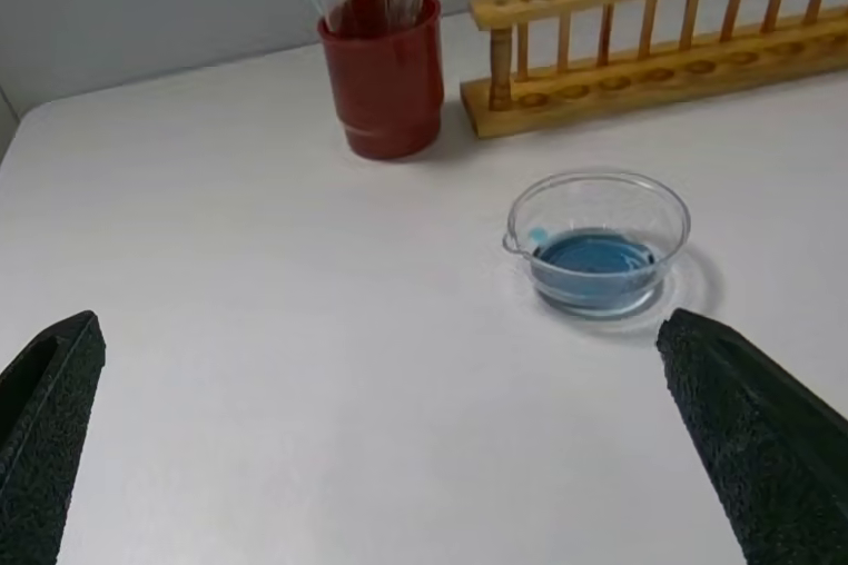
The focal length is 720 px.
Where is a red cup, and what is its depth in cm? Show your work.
Pixel: (383, 63)
Opposite edges: (331, 78), (441, 72)
Span in pixels = sqrt((441 - 331)^2 + (78 - 72)^2) = 110 px
True span: about 7.4 cm
Distance = focal length * true span / span in pixels = 720 * 7.4 / 110 = 48.4 cm
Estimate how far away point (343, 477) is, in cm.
33.6
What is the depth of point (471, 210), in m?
0.46
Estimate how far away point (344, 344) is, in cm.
39.7
